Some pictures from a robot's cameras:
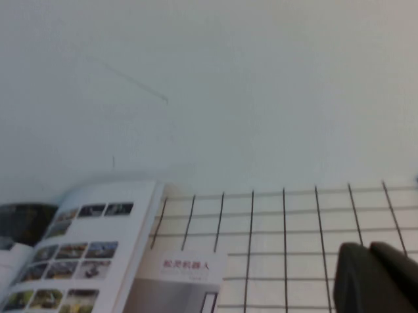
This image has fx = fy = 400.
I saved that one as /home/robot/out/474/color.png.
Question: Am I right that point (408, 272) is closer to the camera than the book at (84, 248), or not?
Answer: yes

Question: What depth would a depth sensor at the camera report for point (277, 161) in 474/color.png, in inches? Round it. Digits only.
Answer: 24

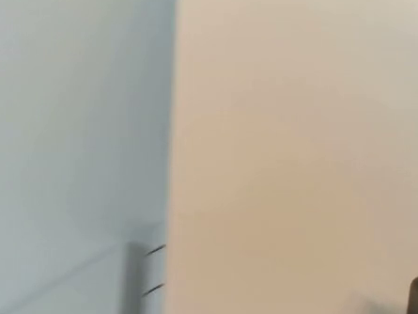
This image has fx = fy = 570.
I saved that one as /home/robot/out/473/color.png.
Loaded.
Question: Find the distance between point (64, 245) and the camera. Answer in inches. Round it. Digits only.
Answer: 22

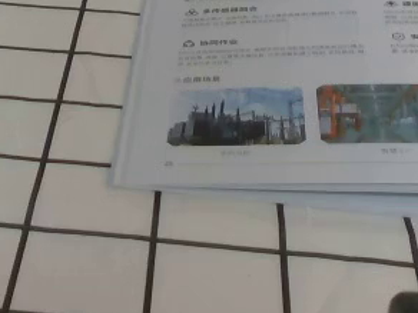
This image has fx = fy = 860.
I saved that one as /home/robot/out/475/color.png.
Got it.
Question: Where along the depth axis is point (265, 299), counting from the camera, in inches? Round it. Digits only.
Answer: 12

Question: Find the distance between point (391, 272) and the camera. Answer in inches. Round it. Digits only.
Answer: 13

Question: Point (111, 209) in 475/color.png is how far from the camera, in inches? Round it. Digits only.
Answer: 14

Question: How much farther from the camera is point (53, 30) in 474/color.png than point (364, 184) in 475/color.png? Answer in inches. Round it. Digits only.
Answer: 6

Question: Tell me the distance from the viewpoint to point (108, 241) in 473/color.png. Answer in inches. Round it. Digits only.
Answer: 22

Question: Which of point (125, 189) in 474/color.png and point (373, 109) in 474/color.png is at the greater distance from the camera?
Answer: point (125, 189) in 474/color.png

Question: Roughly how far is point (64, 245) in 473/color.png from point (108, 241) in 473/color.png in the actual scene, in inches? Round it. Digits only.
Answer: 2

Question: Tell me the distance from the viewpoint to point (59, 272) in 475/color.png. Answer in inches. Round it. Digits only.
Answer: 13

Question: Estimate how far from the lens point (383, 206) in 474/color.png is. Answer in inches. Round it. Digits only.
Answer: 22

